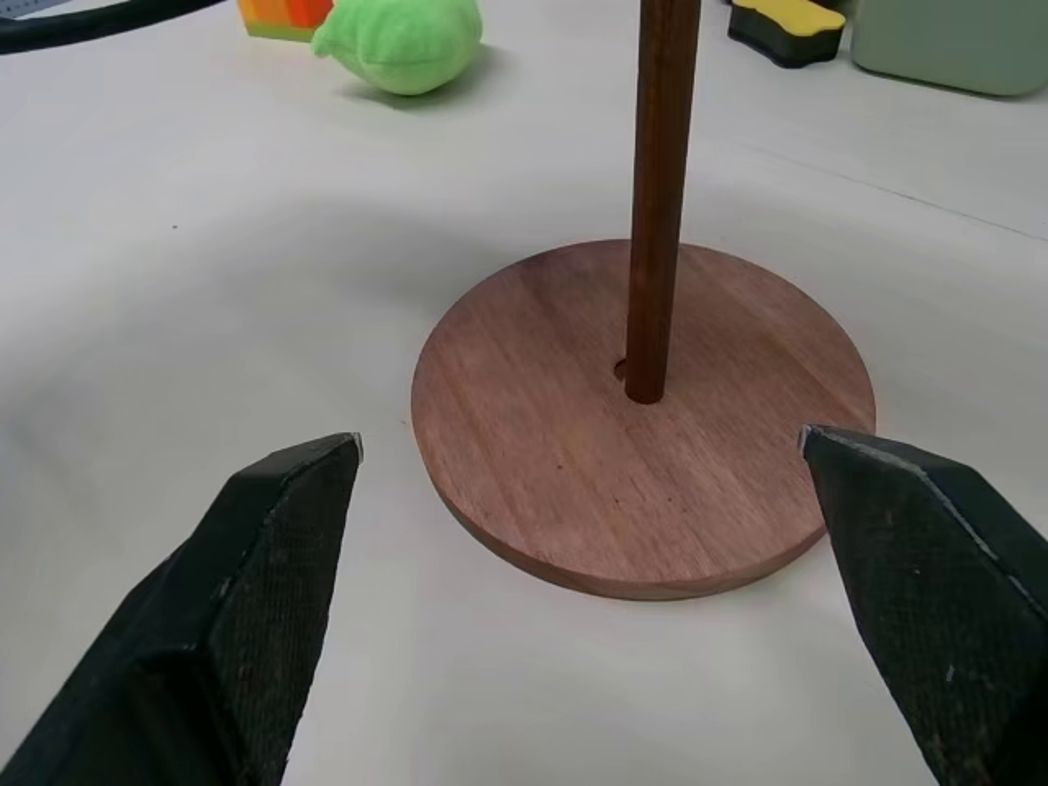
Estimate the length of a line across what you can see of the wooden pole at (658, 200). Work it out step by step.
Real size: about 1.1 cm
Edge pixels: (633, 199), (681, 202)
Size in pixels = sqrt((681 - 633)^2 + (202 - 199)^2) = 48 px
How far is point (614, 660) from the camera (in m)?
0.15
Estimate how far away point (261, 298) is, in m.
0.26
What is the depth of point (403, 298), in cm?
25.5
